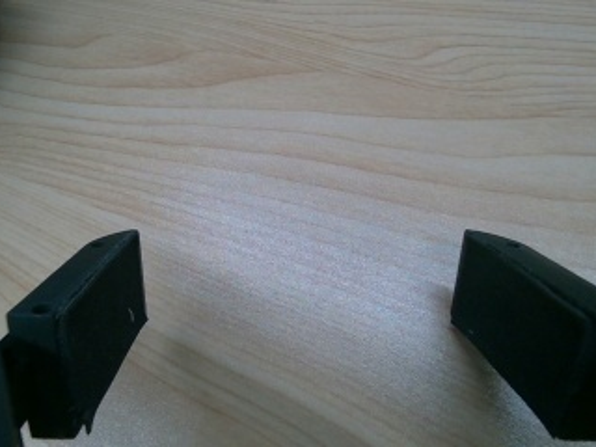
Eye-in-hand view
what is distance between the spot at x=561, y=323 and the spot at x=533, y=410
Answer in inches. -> approximately 0.7 inches
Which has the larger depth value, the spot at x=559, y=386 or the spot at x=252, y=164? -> the spot at x=252, y=164
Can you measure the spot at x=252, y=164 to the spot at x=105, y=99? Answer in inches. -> approximately 3.1 inches
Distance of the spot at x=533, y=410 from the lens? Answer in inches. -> approximately 2.8 inches
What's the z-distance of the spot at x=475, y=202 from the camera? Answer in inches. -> approximately 4.9 inches
